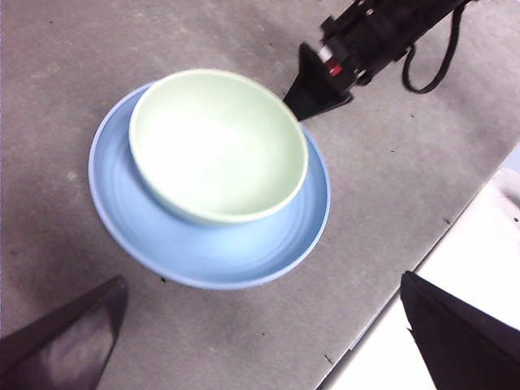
Is the width of the pale mint-green ridged ceramic bowl above 6 cm?
yes

Checking: how far is the blue plate from my camera right now? Use a full sentence.
The camera sees the blue plate at a depth of 31.4 cm.

